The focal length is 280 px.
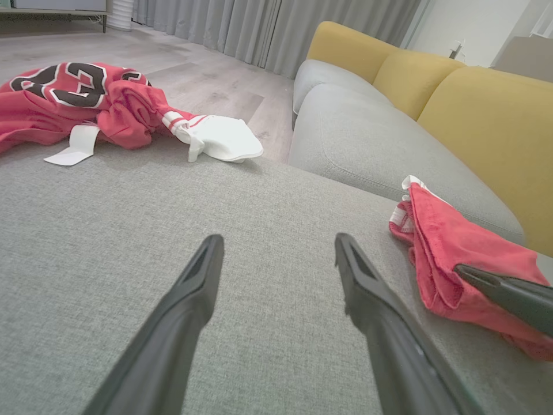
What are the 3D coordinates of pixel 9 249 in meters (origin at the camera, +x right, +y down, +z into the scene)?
(-0.169, 0.027, 0.171)

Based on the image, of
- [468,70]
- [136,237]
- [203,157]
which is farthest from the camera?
[468,70]

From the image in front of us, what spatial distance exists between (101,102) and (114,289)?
0.206m

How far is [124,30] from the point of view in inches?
106.85

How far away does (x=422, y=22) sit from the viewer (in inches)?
108.92

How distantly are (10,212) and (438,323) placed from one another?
335 mm

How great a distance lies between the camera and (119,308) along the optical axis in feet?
0.531

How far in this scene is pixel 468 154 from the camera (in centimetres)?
103.6

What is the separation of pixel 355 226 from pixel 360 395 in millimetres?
178

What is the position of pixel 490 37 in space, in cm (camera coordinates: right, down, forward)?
(126.9, -101.2, 164.2)

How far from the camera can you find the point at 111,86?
275 mm

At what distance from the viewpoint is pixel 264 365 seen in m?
0.160

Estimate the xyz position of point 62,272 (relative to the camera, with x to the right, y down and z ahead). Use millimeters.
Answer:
(-132, 40, 169)

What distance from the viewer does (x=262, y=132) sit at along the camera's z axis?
62.73 inches

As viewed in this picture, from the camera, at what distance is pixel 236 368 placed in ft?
0.506

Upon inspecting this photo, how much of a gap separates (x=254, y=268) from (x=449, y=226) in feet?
0.586

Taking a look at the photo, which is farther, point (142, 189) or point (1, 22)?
point (1, 22)

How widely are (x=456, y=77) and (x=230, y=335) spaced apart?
1615mm

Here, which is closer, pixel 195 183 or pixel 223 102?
pixel 195 183

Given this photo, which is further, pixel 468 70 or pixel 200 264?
pixel 468 70

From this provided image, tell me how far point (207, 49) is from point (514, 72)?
2945 mm

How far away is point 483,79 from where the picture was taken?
114.1cm

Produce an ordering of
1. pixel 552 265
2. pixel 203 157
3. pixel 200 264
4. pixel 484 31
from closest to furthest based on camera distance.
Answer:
pixel 200 264 < pixel 203 157 < pixel 552 265 < pixel 484 31
